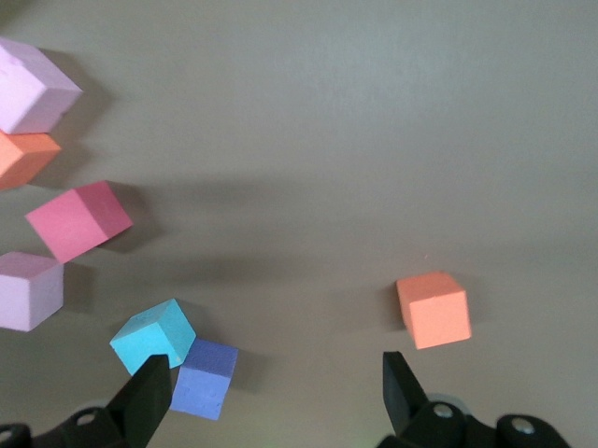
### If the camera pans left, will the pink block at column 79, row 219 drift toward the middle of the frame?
Yes.

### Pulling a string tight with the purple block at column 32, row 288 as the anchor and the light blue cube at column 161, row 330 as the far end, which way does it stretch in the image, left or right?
Right.

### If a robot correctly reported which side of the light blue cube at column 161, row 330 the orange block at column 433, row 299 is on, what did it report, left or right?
Right.

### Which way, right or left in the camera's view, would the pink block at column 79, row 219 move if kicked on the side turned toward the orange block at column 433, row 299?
Left.

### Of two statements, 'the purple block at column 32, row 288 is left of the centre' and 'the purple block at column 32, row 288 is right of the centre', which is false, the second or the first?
The second.

